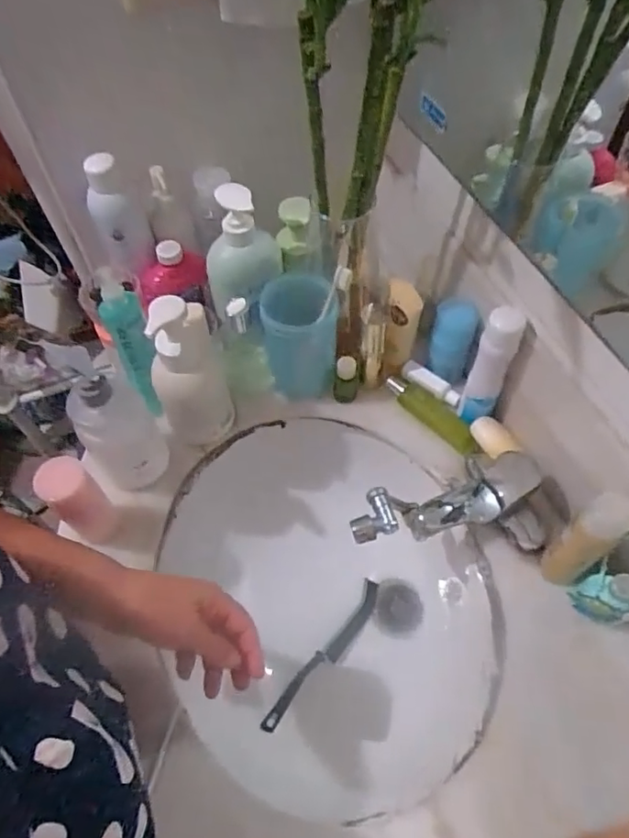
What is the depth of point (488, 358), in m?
0.579
